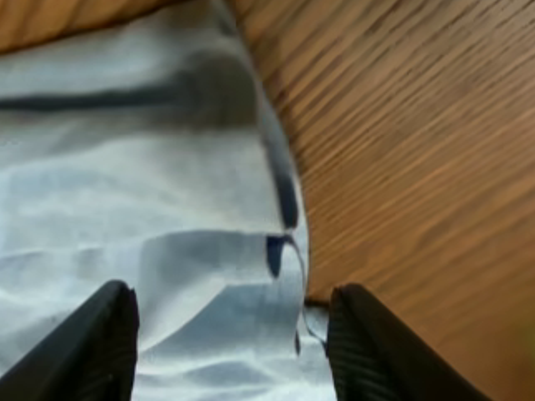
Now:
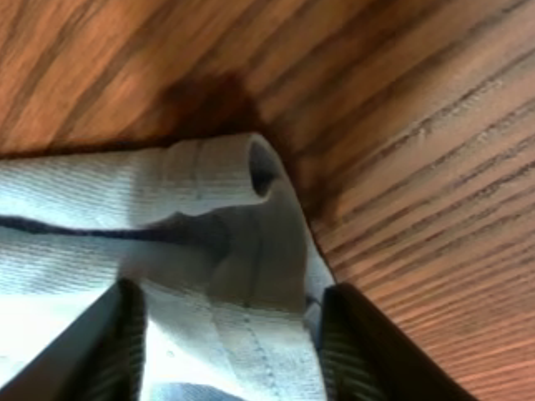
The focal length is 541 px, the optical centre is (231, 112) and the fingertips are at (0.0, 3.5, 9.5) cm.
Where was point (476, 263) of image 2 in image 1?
[377, 91]
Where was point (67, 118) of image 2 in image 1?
[76, 6]
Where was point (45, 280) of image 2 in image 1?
[64, 145]
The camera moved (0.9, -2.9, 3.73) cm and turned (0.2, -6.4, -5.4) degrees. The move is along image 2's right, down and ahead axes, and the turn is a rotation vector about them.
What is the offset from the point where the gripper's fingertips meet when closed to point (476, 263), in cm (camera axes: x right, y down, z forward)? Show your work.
In image 1: (377, 91)
Lens distortion: small
Without the rotation = (377, 91) rotated by (-0.2, 6.4, 5.4) degrees = (445, 109)
Parallax in y = 109 − 263 = -154 px
Pixels from centre = 109 − 112 = -3 px
Depth = (focal length × move down − pixels from centre × move ahead) ÷ parallax = (541 × (-2.9) − (-3) × 3.73) ÷ (-154) = (-1568.9 − (-11.19)) ÷ (-154) = -1557.71 ÷ (-154) = 10.1 cm
Right of the camera = (x − centre x) × depth ÷ focal length = (476 − 231) × 10.1 ÷ 541 = 4.6 cm
Down from the camera = (y − centre y) × depth ÷ focal length = (263 − 112) × 10.1 ÷ 541 = 2.8 cm
From the fingertips = (right, down, depth) − fingertips = (4.6, 2.8, 10.1) − (0.0, 3.5, 9.5) = (4.6, -0.7, 0.6) cm
Between the fingers? maybe
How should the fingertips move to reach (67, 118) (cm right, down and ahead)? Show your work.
In image 1: (76, 6)
Lens distortion: small
Without the rotation = (76, 6) rotated by (-0.2, 6.4, 5.4) degrees = (150, 0)
Parallax in y = 0 − 118 = -118 px
Pixels from centre = 0 − 112 = -112 px
Depth = (focal length × move down − pixels from centre × move ahead) ÷ parallax = (541 × (-2.9) − (-112) × 3.73) ÷ (-118) = (-1568.9 − (-417.76)) ÷ (-118) = -1151.14 ÷ (-118) = 9.8 cm
Right of the camera = (x − centre x) × depth ÷ focal length = (67 − 231) × 9.8 ÷ 541 = -3.0 cm
Down from the camera = (y − centre y) × depth ÷ focal length = (118 − 112) × 9.8 ÷ 541 = 0.1 cm
From the fingertips = (right, down, depth) − fingertips = (-3.0, 0.1, 9.8) − (0.0, 3.5, 9.5) = (-3.0, -3.4, 0.3) cm
Between the fingers? no
